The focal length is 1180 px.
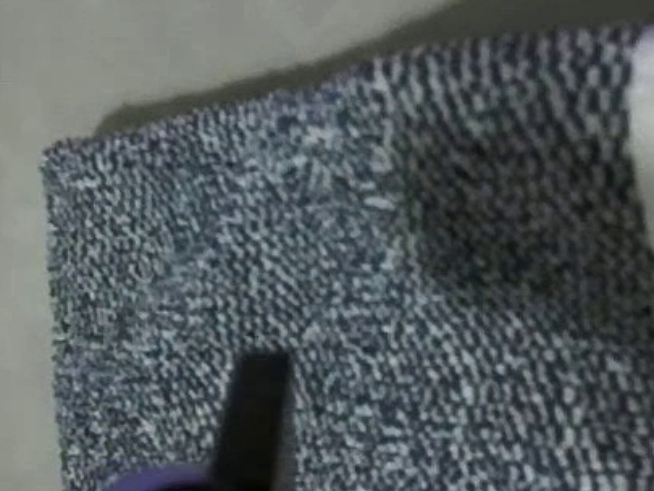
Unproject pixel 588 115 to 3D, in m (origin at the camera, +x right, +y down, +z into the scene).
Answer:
(0.039, -0.019, 0.174)

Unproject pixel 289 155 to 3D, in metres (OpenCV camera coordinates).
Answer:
(-0.007, -0.018, 0.238)

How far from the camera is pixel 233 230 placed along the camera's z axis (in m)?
0.26

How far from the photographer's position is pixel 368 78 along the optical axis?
216 millimetres

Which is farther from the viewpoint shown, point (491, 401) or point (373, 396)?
point (373, 396)

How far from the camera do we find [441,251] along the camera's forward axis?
21.3 cm

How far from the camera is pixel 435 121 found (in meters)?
0.20

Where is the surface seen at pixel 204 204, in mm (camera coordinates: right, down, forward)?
(-27, -9, 264)

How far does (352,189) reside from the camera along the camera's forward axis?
22.4cm

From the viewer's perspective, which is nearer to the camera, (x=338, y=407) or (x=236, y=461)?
(x=236, y=461)

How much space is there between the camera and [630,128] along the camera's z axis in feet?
0.57

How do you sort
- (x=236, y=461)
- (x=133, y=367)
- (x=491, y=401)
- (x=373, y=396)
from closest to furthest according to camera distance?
(x=236, y=461) → (x=491, y=401) → (x=373, y=396) → (x=133, y=367)

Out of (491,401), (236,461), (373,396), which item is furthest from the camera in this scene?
(373,396)

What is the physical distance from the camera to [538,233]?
0.20 metres

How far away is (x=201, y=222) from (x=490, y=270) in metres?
0.08

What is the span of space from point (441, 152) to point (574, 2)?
43mm

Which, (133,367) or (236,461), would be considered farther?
(133,367)

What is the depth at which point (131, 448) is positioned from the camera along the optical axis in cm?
28.9

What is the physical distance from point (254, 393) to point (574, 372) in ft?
0.25

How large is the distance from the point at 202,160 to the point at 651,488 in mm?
122

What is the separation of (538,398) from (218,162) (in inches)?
3.61

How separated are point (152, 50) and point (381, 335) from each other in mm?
117

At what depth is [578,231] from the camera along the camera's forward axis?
189mm
